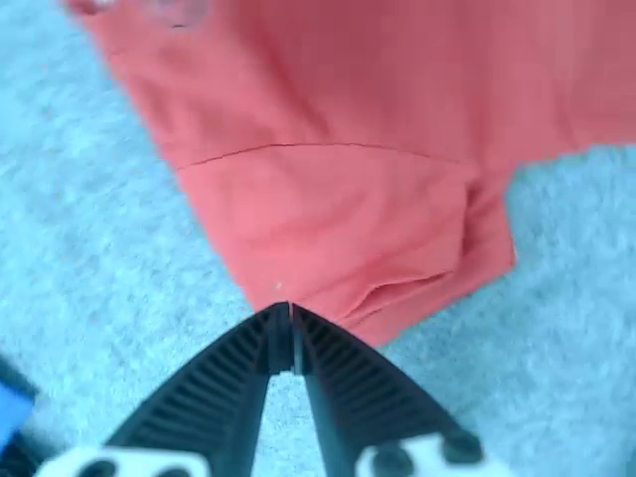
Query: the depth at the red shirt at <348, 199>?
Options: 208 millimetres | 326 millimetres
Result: 208 millimetres
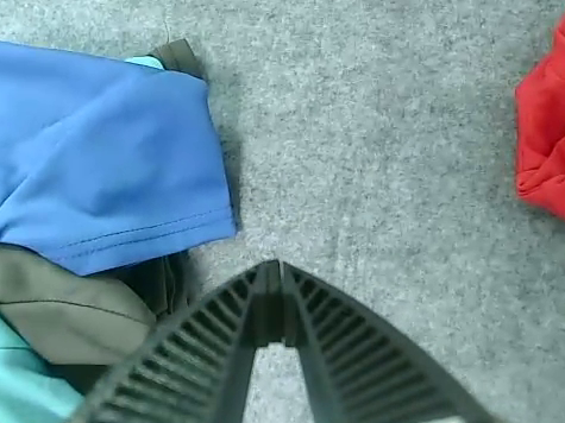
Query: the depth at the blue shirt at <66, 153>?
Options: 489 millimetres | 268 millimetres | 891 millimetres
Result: 268 millimetres
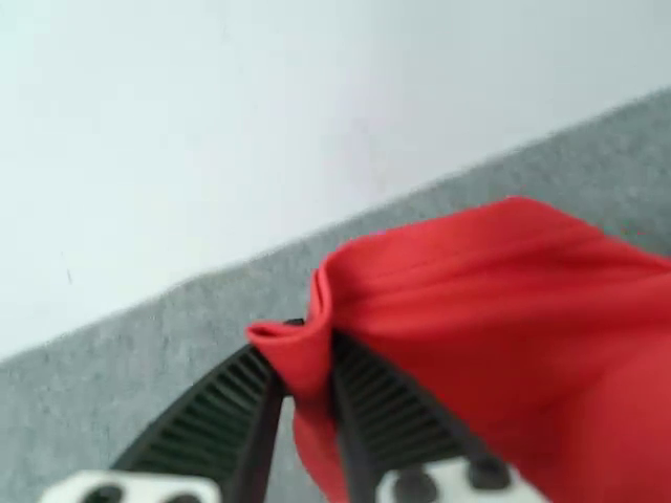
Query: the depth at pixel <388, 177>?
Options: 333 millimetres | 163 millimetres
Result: 333 millimetres
